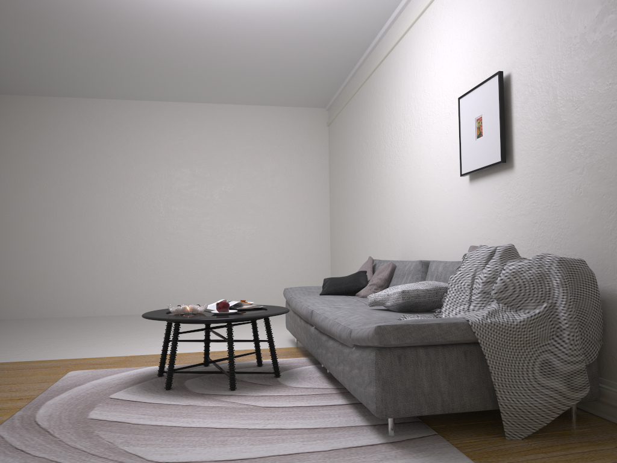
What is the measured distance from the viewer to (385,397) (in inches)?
87.5

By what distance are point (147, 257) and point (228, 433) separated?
608cm

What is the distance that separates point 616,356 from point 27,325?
6.77m

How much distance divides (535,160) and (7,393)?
3394mm

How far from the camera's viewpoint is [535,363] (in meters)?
2.30

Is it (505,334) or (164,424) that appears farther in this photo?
(164,424)

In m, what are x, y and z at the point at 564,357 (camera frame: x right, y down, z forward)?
(0.99, 0.53, 2.26)

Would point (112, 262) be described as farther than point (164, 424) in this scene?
Yes

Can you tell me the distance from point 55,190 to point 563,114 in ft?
23.6

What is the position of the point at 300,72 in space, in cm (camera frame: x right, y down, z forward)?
(-38, -209, 696)

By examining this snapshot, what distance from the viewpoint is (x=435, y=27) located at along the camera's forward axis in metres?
4.44

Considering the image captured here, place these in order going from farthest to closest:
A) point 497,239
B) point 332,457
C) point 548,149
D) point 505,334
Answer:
point 497,239 > point 548,149 > point 505,334 > point 332,457

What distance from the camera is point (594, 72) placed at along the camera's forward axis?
8.47 ft

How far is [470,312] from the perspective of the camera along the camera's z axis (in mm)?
2518

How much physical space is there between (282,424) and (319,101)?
6.50 metres

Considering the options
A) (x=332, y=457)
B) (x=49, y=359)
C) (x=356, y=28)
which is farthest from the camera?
(x=356, y=28)

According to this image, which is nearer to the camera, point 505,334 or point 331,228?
point 505,334

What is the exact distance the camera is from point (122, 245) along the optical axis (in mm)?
7911

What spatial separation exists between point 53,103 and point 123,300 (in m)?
3.06

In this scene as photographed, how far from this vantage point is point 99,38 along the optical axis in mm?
5800

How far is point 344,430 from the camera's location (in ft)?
7.78

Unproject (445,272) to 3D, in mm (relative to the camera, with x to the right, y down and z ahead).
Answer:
(754, 265, 3475)

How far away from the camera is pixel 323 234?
28.1 ft
